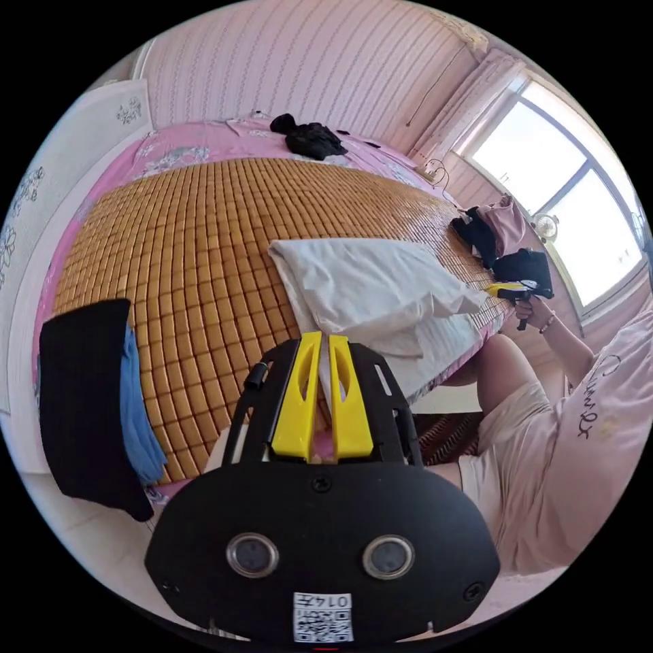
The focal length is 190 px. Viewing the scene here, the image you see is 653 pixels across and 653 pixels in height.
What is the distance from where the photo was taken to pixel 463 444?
15.52 inches

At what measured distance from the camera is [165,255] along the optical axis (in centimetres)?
28.6

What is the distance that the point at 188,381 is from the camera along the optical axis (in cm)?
23.3

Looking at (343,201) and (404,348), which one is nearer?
(404,348)

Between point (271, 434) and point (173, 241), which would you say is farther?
point (173, 241)

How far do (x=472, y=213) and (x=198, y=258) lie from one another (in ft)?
3.77

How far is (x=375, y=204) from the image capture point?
24.25 inches

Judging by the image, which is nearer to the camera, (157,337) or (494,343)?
(157,337)

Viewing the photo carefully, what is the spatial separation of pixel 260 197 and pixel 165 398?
518 mm

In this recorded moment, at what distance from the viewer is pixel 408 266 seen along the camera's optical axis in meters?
0.50

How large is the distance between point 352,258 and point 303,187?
0.33 m

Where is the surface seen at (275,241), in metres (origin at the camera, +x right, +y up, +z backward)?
(-0.115, 0.190, -0.367)

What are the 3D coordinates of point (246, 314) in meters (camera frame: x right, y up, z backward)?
(-0.140, 0.029, -0.302)

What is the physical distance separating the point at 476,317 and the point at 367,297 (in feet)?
1.46

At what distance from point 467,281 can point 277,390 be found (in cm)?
81.4

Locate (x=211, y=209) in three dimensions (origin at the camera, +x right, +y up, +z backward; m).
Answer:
(-0.294, 0.303, -0.365)

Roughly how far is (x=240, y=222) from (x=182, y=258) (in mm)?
157

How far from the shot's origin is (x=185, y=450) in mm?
194

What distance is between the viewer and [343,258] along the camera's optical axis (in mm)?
419

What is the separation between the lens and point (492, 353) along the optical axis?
0.52 m

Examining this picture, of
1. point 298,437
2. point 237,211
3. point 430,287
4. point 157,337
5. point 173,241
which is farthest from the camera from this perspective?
point 430,287

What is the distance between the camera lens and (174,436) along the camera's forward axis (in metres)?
0.20

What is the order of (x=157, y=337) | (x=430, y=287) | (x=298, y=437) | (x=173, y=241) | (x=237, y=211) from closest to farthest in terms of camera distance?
(x=298, y=437) < (x=157, y=337) < (x=173, y=241) < (x=237, y=211) < (x=430, y=287)
